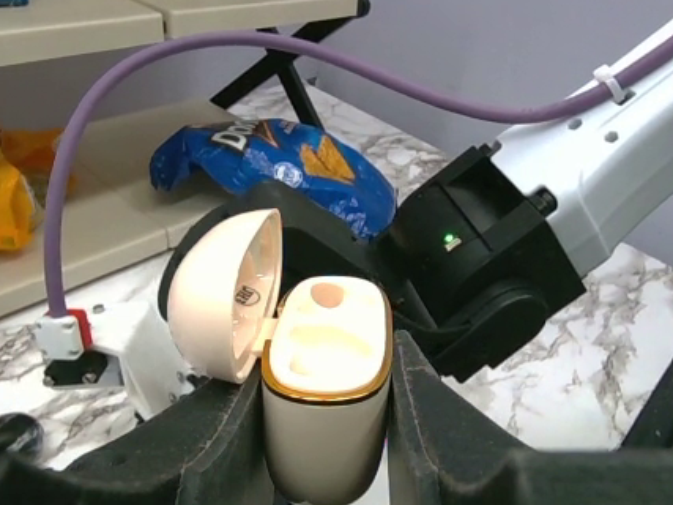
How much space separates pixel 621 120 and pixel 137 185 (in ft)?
1.744

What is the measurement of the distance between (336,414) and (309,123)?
0.711m

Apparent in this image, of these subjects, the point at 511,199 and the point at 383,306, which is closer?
the point at 383,306

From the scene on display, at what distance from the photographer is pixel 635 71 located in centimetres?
25.8

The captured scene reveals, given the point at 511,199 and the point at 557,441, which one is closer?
the point at 511,199

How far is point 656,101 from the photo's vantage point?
248 mm

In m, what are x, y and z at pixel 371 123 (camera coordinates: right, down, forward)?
(0.054, -0.198, 0.956)

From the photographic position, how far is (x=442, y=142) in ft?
3.167

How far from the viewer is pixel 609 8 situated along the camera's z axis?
74.2cm

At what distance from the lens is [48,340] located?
28.0cm

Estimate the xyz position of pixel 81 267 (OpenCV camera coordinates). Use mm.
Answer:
(-226, 13, 554)

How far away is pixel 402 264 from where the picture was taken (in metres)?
0.288

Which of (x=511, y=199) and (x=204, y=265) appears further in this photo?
(x=511, y=199)

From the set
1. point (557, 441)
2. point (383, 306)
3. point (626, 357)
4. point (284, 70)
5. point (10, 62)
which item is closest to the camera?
point (383, 306)

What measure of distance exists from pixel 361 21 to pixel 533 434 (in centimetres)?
72.0

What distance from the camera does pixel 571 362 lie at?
0.581m

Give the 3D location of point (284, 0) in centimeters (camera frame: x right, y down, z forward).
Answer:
(-4.8, -23.4, 58.1)

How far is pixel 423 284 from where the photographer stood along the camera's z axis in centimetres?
27.2

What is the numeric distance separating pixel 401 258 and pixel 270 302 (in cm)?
16.6

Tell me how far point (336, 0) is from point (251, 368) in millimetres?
580

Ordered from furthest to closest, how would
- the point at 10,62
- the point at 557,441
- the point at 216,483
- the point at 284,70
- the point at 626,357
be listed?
the point at 284,70 > the point at 626,357 > the point at 557,441 > the point at 10,62 > the point at 216,483

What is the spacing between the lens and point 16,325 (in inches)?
20.38

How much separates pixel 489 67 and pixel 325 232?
70.7 centimetres
